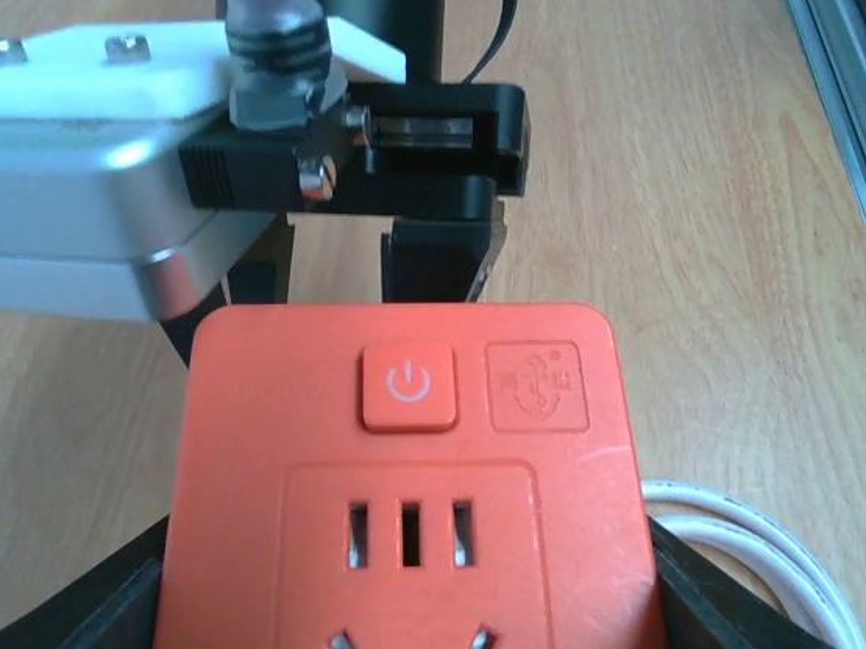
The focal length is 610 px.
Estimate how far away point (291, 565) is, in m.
0.071
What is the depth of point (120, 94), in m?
0.071
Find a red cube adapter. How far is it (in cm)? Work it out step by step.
Position in the image: (409, 523)
Endpoints: (173, 507), (643, 507)
Size in the image = 643 - 173 = 470 px
Actual size: about 5.7 cm
Depth = focal length * actual size / size in the image = 610 * 5.7 / 470 = 7.4 cm
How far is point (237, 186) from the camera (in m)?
0.077
